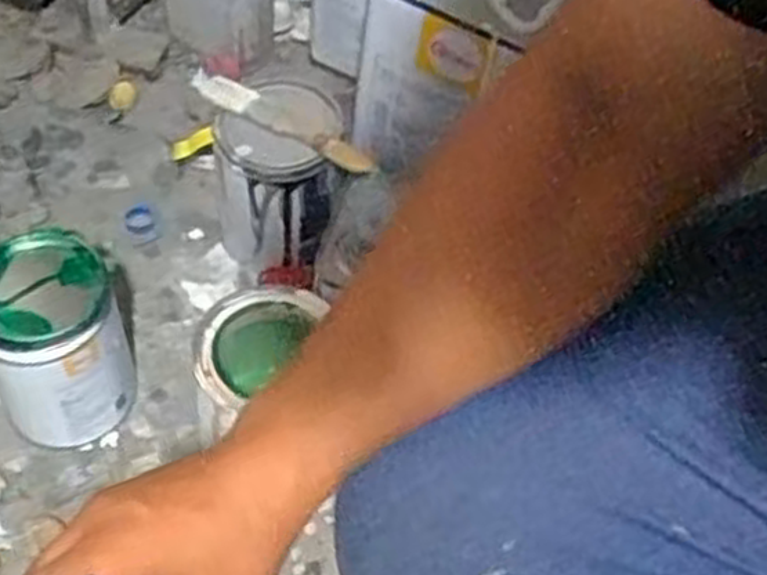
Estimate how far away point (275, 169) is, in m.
0.808
